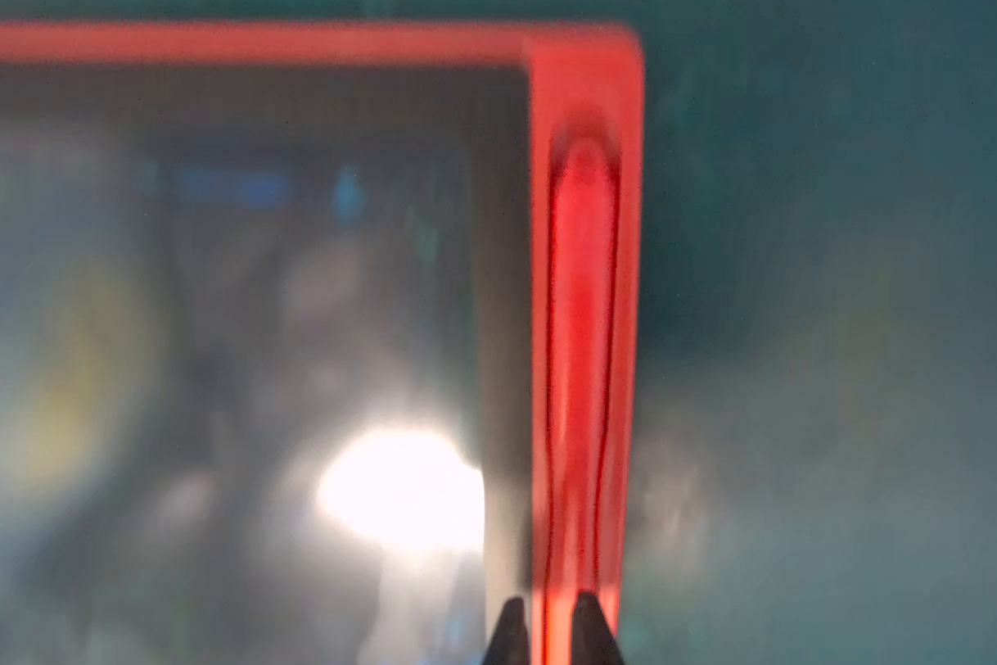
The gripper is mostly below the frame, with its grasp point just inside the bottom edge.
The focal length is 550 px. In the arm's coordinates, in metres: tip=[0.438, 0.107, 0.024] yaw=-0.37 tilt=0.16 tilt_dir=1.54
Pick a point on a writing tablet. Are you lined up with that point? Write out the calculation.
Writing tablet: at (159, 42)
Spot straight below the gripper: (565, 611)
Gap right in the picture ≈ -0.059 m
Gap up in the picture ≈ 0.089 m
Picture right, in the arm's axes = (cos(yaw), sin(yaw)) = (cos(-0.37), sin(-0.37)) = (0.932, -0.362)
Picture up, in the arm's axes = (-sin(yaw), cos(yaw)) = (0.362, 0.932)
Move = gap right × picture right + gap up × picture up = -0.059 × (0.932, -0.362) + 0.089 × (0.362, 0.932) = (-0.023, 0.104) m
Target = tip + move = (0.438, 0.107) + (-0.023, 0.104) = (0.415, 0.211) m
Length of the move = √((-0.023)² + 0.104²) = 0.107 m
Lined up (within 0.02 m)? 0.107 ≥ 0.02, so no
